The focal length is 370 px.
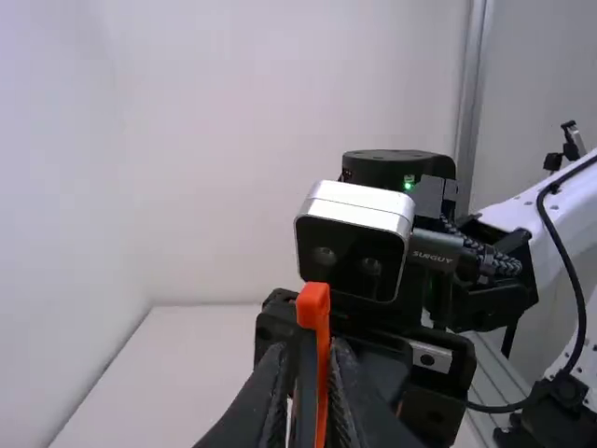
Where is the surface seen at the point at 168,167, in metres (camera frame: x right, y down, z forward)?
(-0.328, -0.142, 0.862)

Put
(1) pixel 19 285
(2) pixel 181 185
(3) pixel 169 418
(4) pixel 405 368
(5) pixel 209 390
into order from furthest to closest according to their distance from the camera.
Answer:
(2) pixel 181 185
(5) pixel 209 390
(3) pixel 169 418
(1) pixel 19 285
(4) pixel 405 368

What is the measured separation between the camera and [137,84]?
80.3 centimetres

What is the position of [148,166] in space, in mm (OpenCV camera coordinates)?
(-374, -144, 860)

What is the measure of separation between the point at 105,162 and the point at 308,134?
44.8cm

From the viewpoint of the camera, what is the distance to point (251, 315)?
3.062 ft

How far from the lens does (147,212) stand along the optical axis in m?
0.896

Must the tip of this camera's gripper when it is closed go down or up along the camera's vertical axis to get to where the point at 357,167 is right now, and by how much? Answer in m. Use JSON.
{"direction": "up", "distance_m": 0.070}

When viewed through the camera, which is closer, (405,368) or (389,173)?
(405,368)

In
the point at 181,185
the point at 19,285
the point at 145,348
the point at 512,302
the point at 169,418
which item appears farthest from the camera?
the point at 181,185

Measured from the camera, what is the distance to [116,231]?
0.816 meters

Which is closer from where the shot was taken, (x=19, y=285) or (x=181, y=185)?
(x=19, y=285)

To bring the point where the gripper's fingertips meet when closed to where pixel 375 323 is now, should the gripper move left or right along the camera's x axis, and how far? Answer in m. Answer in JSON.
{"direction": "right", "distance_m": 0.032}

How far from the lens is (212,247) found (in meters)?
0.932

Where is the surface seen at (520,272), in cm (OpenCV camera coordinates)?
(15.5, 3.2, 26.2)

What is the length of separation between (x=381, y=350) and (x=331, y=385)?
75 millimetres

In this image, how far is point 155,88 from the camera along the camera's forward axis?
2.643ft

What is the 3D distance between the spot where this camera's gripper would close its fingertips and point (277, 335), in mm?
75

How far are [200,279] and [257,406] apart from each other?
3.107ft

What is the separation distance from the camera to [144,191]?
0.878 metres

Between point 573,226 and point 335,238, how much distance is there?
252mm

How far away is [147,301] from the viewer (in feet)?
3.186

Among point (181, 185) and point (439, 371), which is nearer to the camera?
point (439, 371)

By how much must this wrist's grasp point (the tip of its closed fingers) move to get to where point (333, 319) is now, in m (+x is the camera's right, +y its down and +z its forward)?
(0.012, 0.008, 0.075)

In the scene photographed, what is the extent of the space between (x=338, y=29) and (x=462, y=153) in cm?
38.9

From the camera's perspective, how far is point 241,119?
83.1 centimetres

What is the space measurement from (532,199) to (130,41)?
2.723 ft
